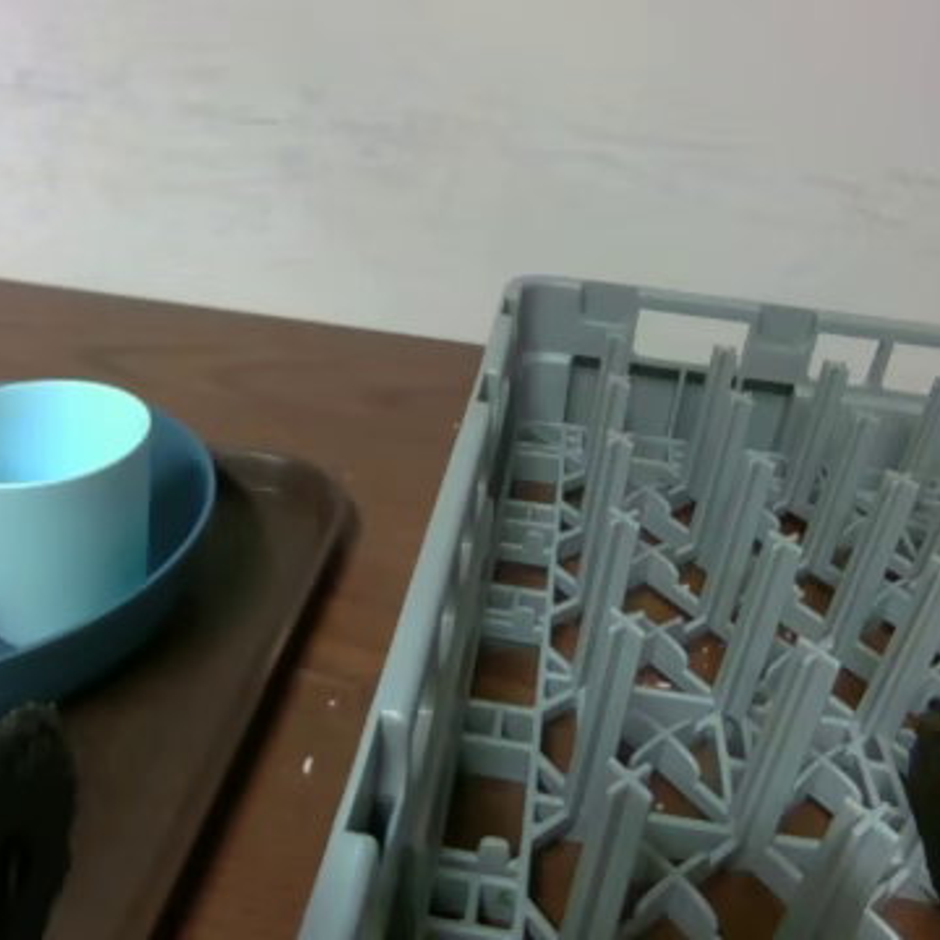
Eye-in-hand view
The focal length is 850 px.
### What's the lateral misalignment of the brown tray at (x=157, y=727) relative to the jaws?
11.3 cm left

### What advance is still needed to bring the fingertips level with the brown tray?
~16.2 cm

